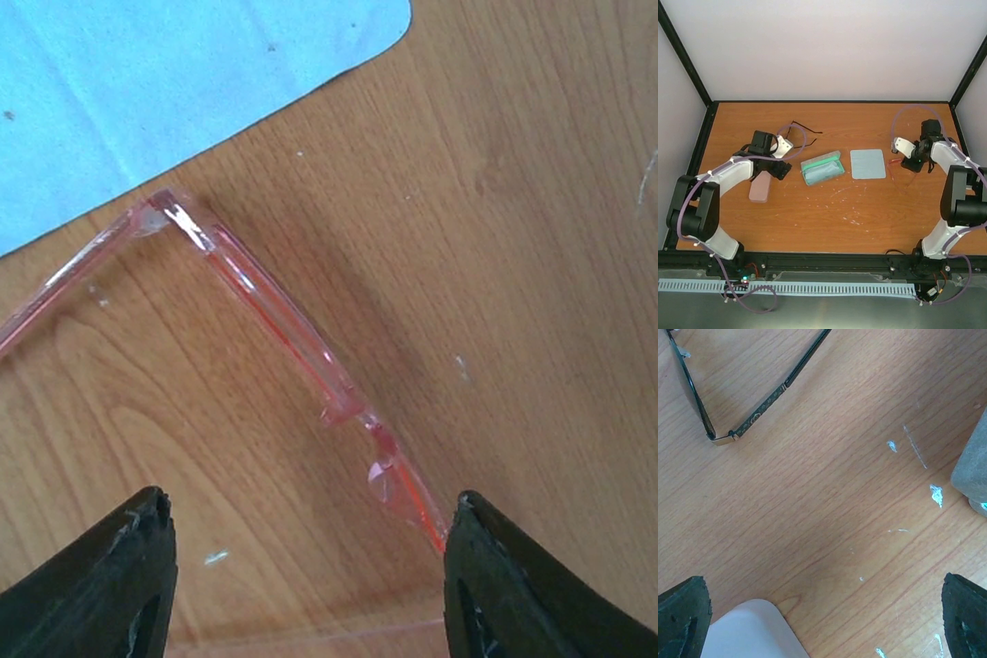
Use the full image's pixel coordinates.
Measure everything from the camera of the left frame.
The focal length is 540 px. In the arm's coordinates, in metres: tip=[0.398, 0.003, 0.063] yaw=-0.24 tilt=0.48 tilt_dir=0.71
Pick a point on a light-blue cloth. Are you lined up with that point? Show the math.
Light-blue cloth: at (99, 96)
Spot straight below the gripper: (257, 428)
Error right in the image ≈ -0.037 m
Error up in the image ≈ 0.086 m
Image right, in the arm's axes = (cos(yaw), sin(yaw)) = (cos(-0.24), sin(-0.24)) = (0.971, -0.238)
Image up, in the arm's axes = (-sin(yaw), cos(yaw)) = (0.238, 0.971)
Move = error right · image right + error up · image up = -0.037 · (0.971, -0.238) + 0.086 · (0.238, 0.971) = (-0.015, 0.092) m
Goal = tip + move = (0.398, 0.003) + (-0.015, 0.092) = (0.383, 0.095) m
Length of the move = √((-0.015)² + 0.092²) = 0.093 m
Lined up (within 0.02 m)? 0.093 ≥ 0.02, so no
